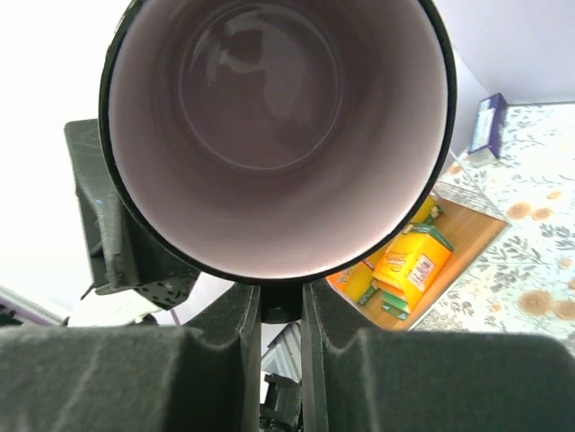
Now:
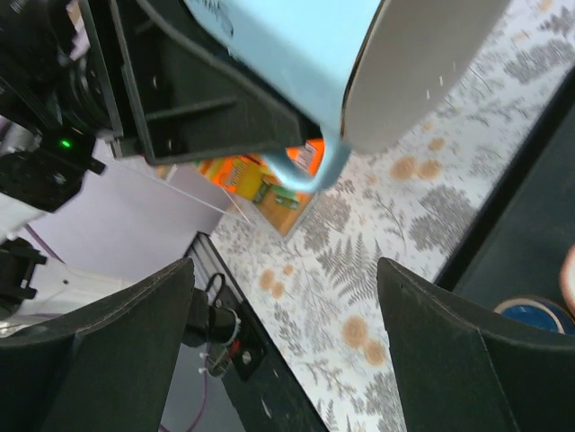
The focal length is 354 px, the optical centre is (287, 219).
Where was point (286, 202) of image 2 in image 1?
[393, 310]
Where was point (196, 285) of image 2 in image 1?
[281, 375]
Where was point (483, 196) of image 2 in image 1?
out of view
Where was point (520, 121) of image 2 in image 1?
out of view
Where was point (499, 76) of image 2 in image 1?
out of view
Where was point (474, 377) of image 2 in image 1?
on the gripper
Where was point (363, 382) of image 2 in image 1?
out of view
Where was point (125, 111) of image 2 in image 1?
moved
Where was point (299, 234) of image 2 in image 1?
hidden
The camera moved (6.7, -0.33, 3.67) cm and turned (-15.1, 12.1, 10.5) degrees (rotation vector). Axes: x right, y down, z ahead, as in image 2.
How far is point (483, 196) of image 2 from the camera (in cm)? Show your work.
Match in image 1: out of view, so can't triangulate
Depth by eye ≈ 40.8 cm
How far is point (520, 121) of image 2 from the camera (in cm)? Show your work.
Match in image 1: out of view, so can't triangulate
Depth by eye ≈ 40.9 cm
